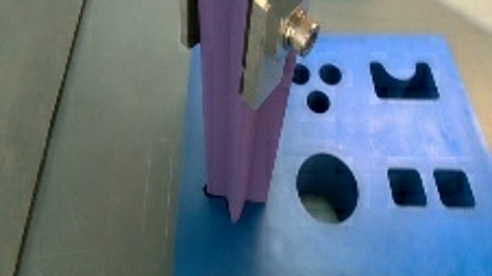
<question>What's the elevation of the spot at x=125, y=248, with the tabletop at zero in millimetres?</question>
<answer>0 mm</answer>
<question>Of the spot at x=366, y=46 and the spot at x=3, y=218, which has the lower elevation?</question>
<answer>the spot at x=3, y=218</answer>
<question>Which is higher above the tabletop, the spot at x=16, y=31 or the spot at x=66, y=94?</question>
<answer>the spot at x=16, y=31</answer>
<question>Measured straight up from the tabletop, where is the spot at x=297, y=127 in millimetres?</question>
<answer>48 mm</answer>
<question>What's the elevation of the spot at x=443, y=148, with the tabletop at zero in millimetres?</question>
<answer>48 mm</answer>
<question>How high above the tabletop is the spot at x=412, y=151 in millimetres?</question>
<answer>47 mm</answer>
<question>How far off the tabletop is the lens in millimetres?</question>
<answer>272 mm</answer>
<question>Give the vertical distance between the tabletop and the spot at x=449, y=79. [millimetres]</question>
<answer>47 mm</answer>
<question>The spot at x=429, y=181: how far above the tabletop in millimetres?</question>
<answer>48 mm</answer>
